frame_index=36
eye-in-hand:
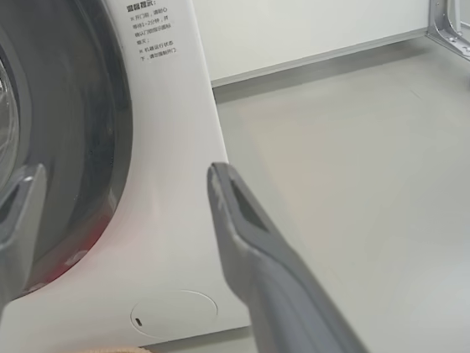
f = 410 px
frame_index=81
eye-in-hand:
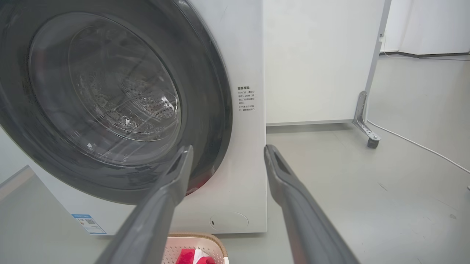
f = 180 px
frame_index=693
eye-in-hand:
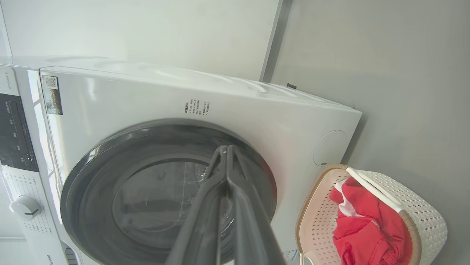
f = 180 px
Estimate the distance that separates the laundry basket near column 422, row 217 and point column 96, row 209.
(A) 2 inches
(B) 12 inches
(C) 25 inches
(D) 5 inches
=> (C) 25 inches
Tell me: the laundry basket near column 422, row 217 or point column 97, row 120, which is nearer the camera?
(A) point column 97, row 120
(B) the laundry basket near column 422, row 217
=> (B) the laundry basket near column 422, row 217
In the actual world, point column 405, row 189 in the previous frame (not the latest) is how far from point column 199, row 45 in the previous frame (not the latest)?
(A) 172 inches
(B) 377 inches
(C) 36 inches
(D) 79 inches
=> (C) 36 inches
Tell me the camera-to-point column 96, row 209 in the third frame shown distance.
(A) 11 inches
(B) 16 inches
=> (B) 16 inches
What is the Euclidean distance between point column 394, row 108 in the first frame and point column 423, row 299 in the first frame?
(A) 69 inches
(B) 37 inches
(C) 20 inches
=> (C) 20 inches
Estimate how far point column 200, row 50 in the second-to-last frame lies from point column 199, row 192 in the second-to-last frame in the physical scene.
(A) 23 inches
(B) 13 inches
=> (B) 13 inches
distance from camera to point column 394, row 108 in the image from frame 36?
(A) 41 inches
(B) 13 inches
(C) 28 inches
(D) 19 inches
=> (A) 41 inches
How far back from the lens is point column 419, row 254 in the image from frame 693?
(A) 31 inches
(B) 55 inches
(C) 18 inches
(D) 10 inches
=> (D) 10 inches
